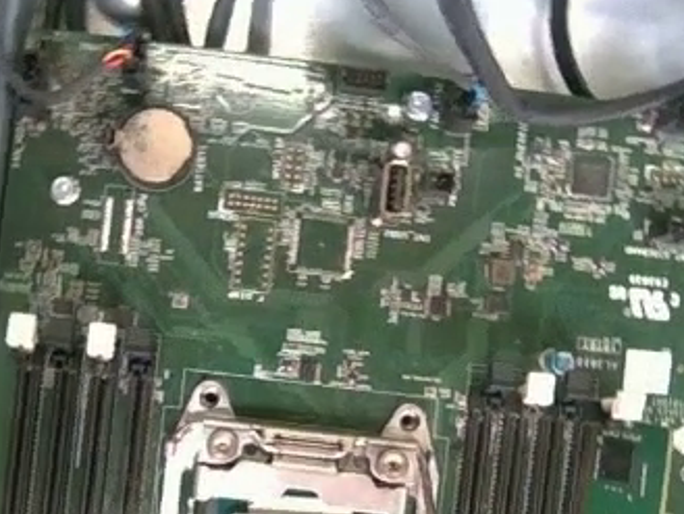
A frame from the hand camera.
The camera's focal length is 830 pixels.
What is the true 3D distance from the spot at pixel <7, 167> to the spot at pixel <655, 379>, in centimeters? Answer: About 19.1 cm
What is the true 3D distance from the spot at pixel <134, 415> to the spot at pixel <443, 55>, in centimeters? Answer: About 13.9 cm
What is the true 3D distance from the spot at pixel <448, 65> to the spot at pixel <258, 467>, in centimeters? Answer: About 13.0 cm
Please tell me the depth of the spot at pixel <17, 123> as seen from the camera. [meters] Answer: About 0.225 m
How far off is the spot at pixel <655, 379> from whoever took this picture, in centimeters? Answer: About 24.1 cm
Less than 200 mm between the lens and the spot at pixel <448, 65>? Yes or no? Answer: No
